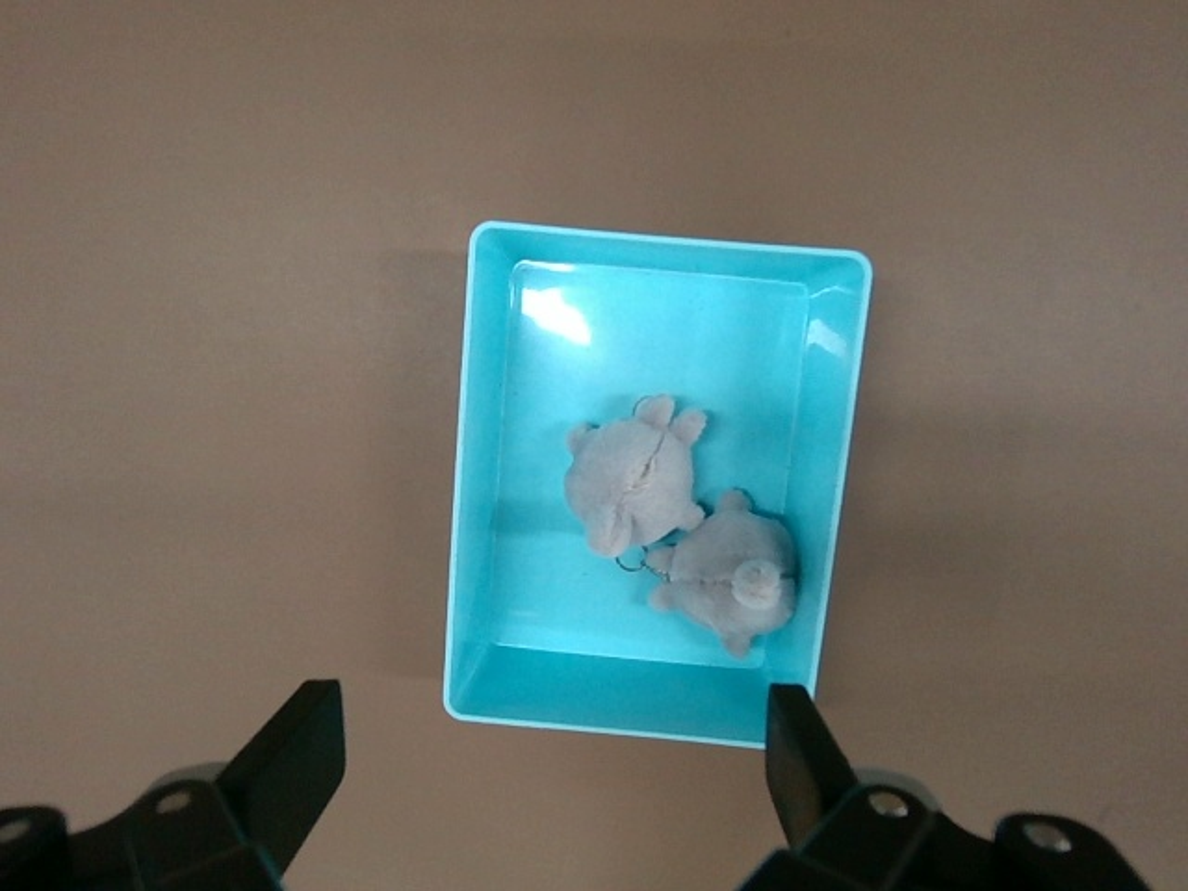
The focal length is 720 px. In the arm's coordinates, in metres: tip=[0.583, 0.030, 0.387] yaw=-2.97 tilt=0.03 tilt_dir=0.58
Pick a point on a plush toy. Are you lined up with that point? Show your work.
Plush toy: pixel (628, 481)
Going straight down, the gripper lands at: (600, 495)
Error right in the image: about 0.019 m
Error up in the image: about 0.009 m
Image right, in the arm's axes = (cos(yaw), sin(yaw)) = (cos(-2.97), sin(-2.97)) = (-0.985, -0.171)
Image up, in the arm's axes = (-sin(yaw), cos(yaw)) = (0.171, -0.985)
Move = error right * image right + error up * image up = 0.019 * (-0.985, -0.171) + 0.009 * (0.171, -0.985) = (-0.017, -0.012) m
Target = tip + move = (0.583, 0.030) + (-0.017, -0.012) = (0.566, 0.018) m
Distance to move = sqrt((-0.017)^2 + (-0.012)^2) = 0.021 m
Lined up (within 0.02 m)? 0.021 >= 0.02, so no
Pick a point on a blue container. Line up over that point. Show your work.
Blue container: pixel (587, 323)
Going straight down, the gripper lands at: (600, 495)
Error right in the image: about -0.009 m
Error up in the image: about 0.120 m
Image right, in the arm's axes = (cos(yaw), sin(yaw)) = (cos(-2.97), sin(-2.97)) = (-0.985, -0.171)
Image up, in the arm's axes = (-sin(yaw), cos(yaw)) = (0.171, -0.985)
Move = error right * image right + error up * image up = -0.009 * (-0.985, -0.171) + 0.120 * (0.171, -0.985) = (0.029, -0.117) m
Target = tip + move = (0.583, 0.030) + (0.029, -0.117) = (0.612, -0.087) m
Distance to move = sqrt(0.029^2 + (-0.117)^2) = 0.121 m
Lined up before moving (within 0.02 m)? 0.121 >= 0.02, so no
